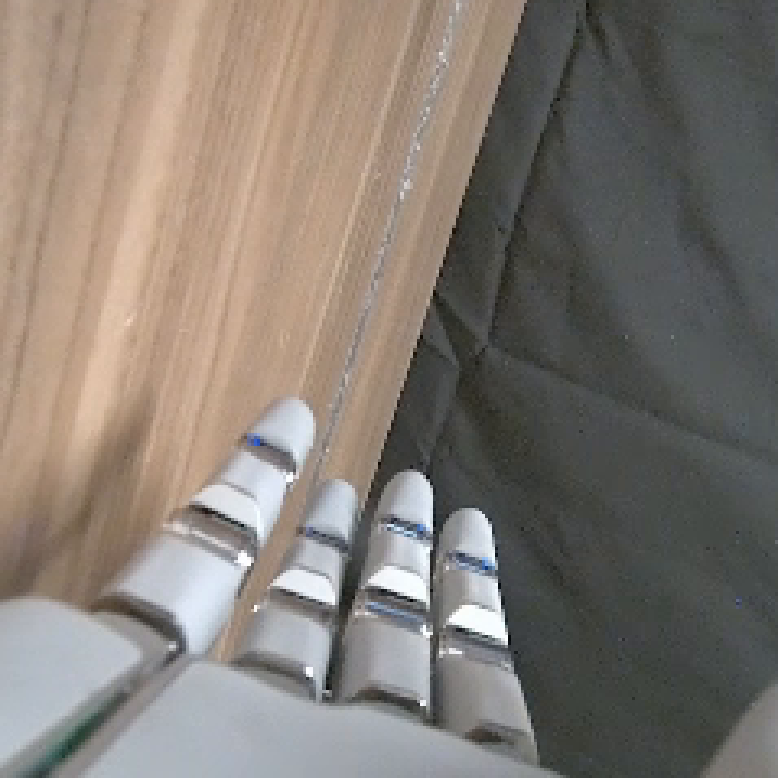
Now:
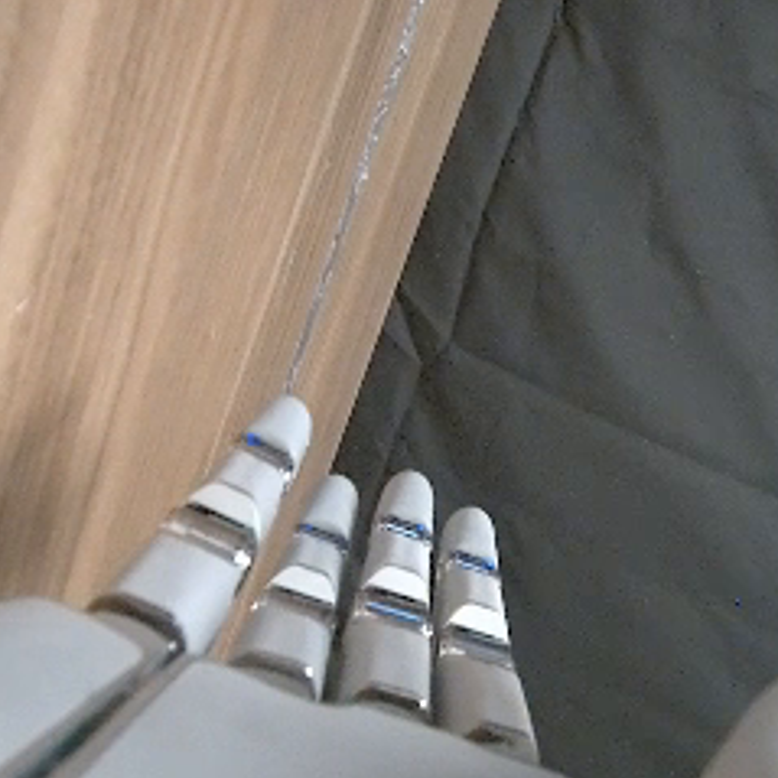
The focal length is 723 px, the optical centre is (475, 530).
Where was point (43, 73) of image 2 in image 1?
[153, 100]
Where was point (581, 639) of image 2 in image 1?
[627, 634]
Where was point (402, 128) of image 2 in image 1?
[439, 136]
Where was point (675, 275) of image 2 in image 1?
[709, 265]
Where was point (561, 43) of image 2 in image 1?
[586, 45]
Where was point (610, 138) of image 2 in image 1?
[638, 134]
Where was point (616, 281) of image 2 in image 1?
[650, 275]
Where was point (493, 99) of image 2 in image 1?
[521, 103]
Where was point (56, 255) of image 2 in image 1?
[158, 271]
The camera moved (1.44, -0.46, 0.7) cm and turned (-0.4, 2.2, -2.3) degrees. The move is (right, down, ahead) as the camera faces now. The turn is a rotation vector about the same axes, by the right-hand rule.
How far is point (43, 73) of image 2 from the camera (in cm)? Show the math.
Match in image 1: (153, 100)
Lens distortion: small, but non-square pixels can throw off triangulation
Estimated depth ≈ 14.1 cm
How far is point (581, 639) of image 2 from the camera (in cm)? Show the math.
Match in image 1: (627, 634)
Lens distortion: small, but non-square pixels can throw off triangulation
Estimated depth ≈ 71.1 cm
